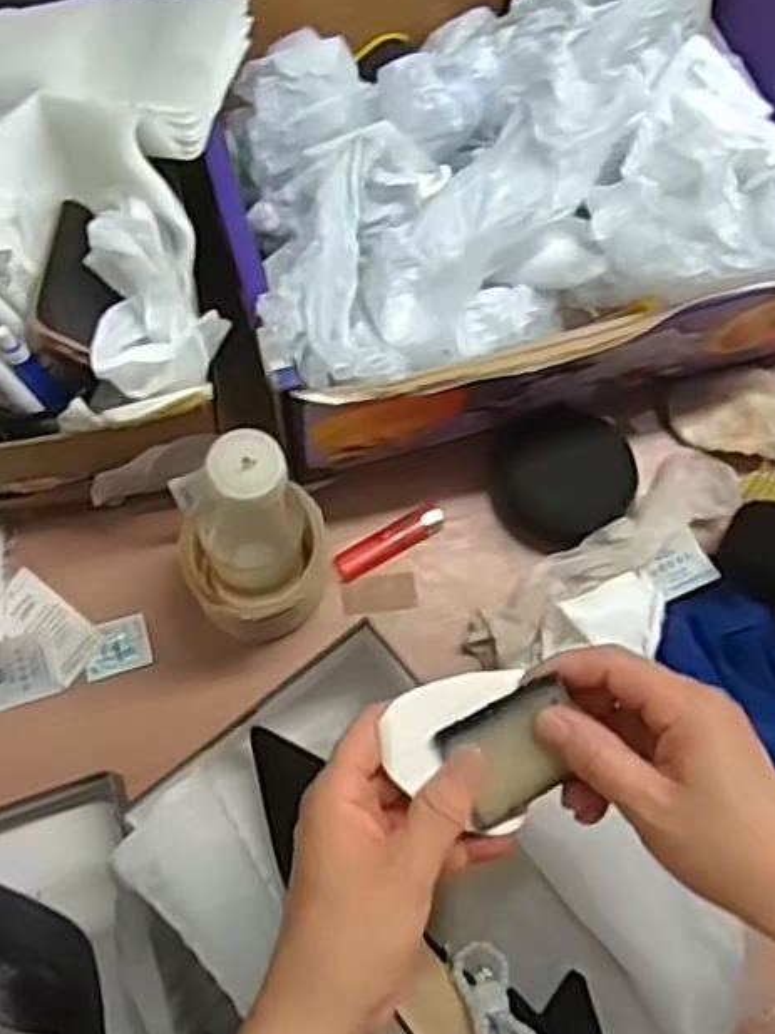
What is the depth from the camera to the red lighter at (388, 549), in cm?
64.4
